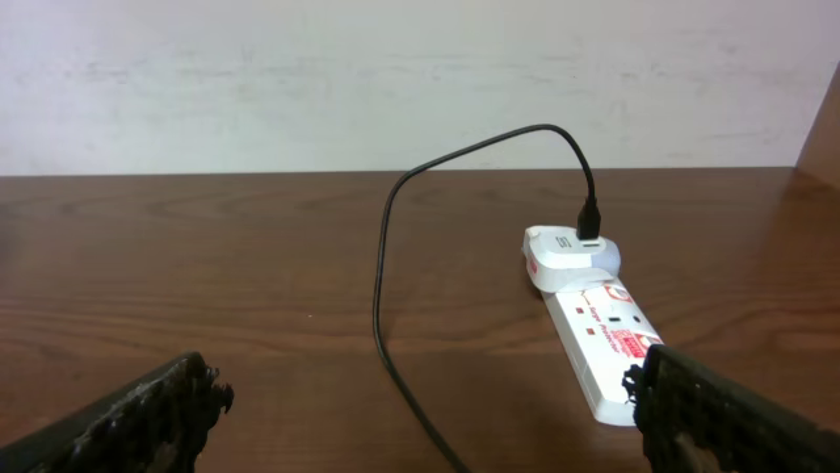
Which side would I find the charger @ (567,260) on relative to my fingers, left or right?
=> right
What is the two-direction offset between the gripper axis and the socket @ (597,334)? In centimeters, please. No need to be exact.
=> 13cm right, 12cm down
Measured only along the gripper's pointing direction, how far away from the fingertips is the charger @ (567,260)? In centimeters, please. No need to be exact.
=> 23cm
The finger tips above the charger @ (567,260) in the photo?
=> no
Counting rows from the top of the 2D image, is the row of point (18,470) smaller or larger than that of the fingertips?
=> larger
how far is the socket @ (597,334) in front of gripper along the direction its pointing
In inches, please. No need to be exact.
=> 7in
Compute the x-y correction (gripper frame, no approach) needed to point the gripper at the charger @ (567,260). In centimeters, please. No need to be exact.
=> 12cm right, 9cm down
